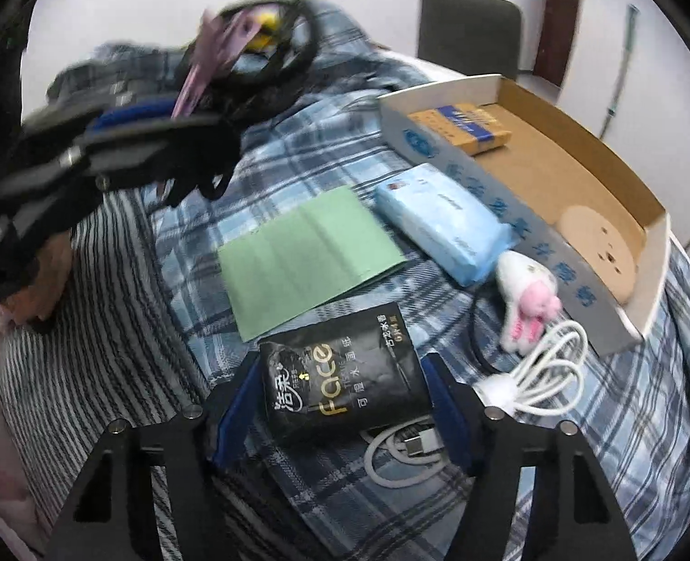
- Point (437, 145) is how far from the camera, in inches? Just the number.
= 5.9
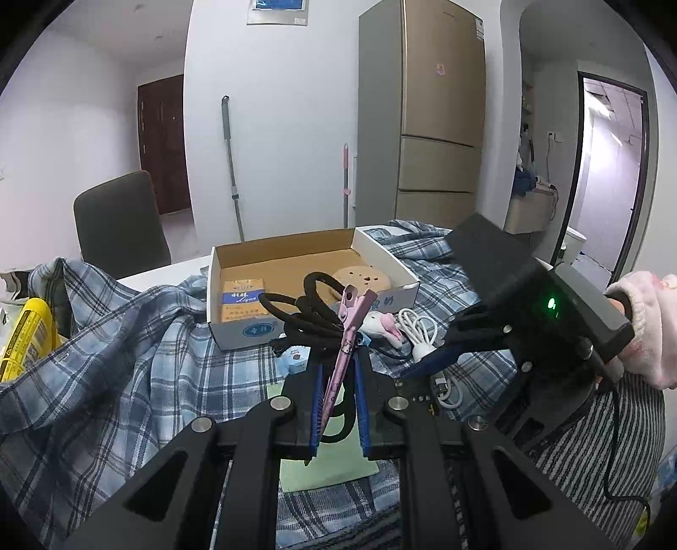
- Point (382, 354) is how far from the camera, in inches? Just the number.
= 10.1
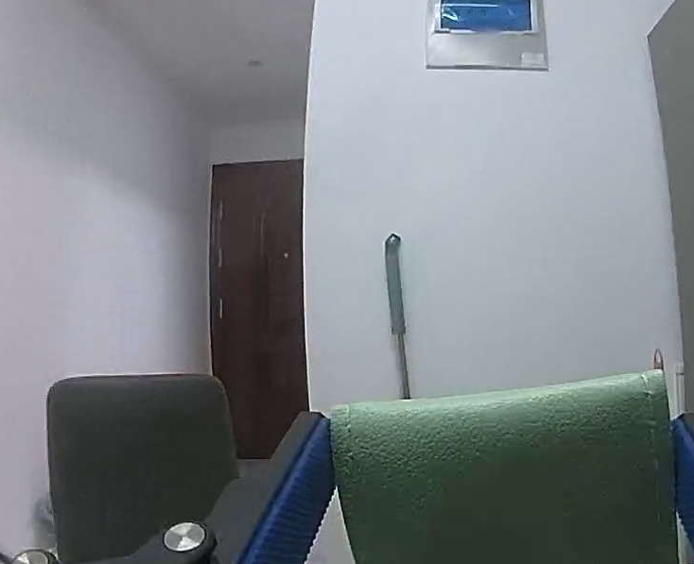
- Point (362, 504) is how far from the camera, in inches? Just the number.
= 4.4
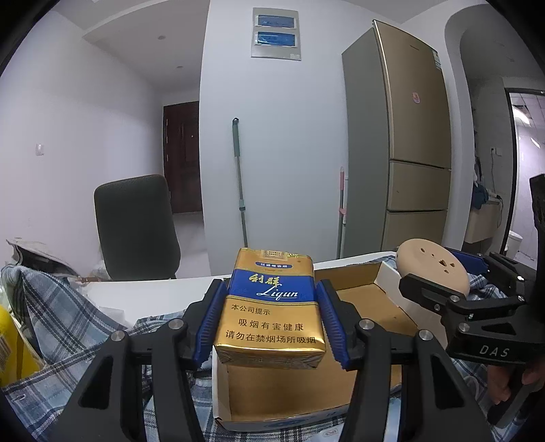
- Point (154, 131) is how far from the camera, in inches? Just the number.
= 115.6
